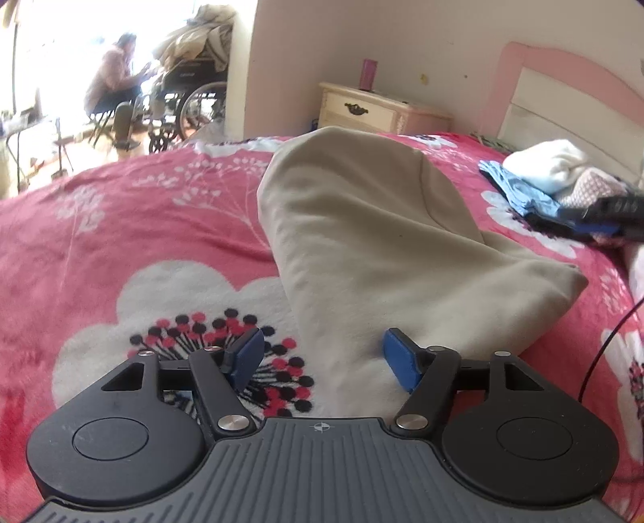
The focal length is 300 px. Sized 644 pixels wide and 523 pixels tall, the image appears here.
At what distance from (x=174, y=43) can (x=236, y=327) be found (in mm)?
1823

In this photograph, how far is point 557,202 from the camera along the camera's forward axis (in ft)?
1.85

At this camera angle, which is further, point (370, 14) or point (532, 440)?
point (370, 14)

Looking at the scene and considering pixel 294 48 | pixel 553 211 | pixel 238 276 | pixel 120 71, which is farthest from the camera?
pixel 120 71

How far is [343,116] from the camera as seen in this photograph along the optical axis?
132.3 cm

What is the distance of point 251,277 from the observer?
26.5cm

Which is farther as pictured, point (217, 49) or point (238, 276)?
point (217, 49)

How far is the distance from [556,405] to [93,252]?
14.20 inches

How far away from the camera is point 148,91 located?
1.52 meters

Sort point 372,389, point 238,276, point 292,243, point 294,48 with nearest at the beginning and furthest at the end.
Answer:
point 372,389, point 292,243, point 238,276, point 294,48

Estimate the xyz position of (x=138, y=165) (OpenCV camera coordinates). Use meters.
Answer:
(-0.300, -0.162, 0.405)

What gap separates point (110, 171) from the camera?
1.255 ft

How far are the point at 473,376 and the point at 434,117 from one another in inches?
54.36

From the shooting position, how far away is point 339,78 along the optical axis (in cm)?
148.5

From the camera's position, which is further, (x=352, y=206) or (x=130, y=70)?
(x=130, y=70)

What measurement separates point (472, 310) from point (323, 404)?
4.44 inches

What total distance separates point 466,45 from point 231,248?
1.55 meters

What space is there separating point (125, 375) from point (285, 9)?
1.67 m

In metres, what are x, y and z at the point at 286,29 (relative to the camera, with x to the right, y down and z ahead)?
(-0.188, -1.194, 1.175)

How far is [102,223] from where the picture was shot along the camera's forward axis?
0.918 ft

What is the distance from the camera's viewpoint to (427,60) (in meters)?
1.27

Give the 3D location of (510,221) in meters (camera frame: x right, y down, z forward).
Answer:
(0.346, -0.083, 0.482)

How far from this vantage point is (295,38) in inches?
48.15
